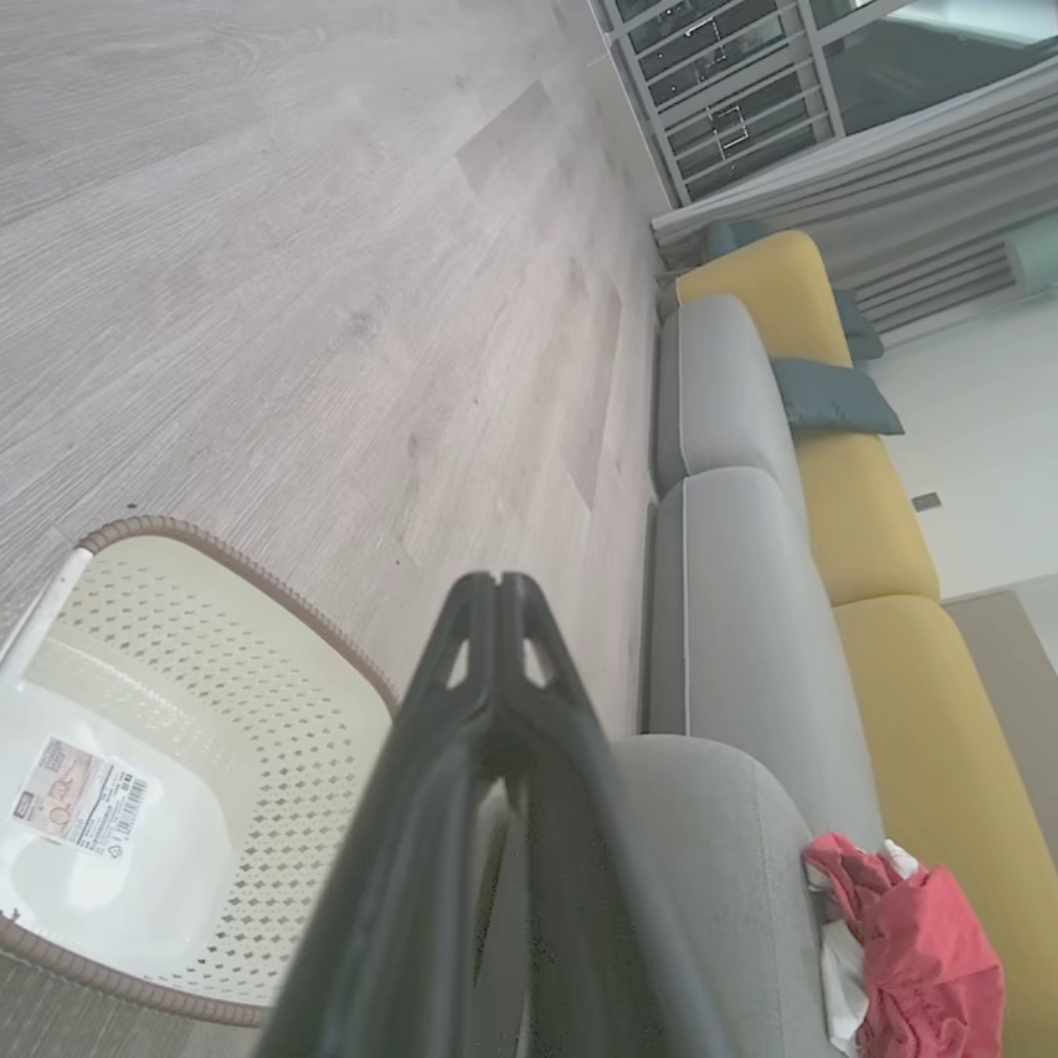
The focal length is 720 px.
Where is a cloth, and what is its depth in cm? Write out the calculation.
Position in the image: (922, 1008)
Edges: (821, 959), (983, 935)
Span in the image = √((983 - 821)² + (959 - 935)²) = 164 px
Actual span ≈ 14.7 cm
Depth = focal length × actual span / span in the image = 720 × 14.7 / 164 = 64.5 cm
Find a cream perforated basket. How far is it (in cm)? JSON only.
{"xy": [125, 776], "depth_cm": 50.3}
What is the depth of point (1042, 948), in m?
1.421
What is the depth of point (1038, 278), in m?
3.836
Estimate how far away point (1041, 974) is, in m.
1.381
